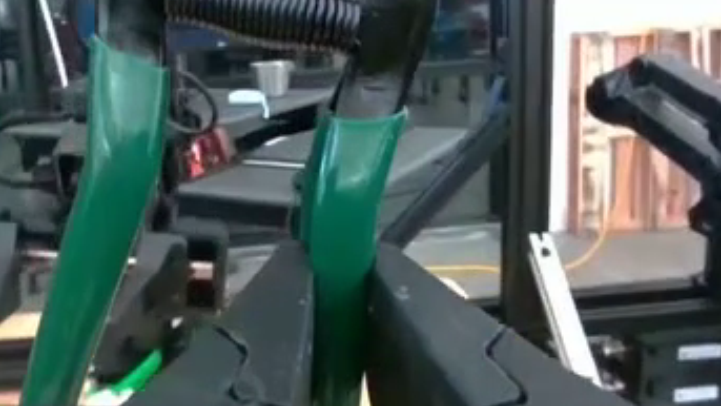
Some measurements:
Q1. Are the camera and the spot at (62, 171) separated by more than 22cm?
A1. yes

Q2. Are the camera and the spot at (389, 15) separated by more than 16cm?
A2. no

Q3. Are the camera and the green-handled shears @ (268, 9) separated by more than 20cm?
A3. no

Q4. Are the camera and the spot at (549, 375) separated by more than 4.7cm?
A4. yes

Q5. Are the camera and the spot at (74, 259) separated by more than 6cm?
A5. yes

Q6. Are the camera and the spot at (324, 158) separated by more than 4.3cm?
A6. yes

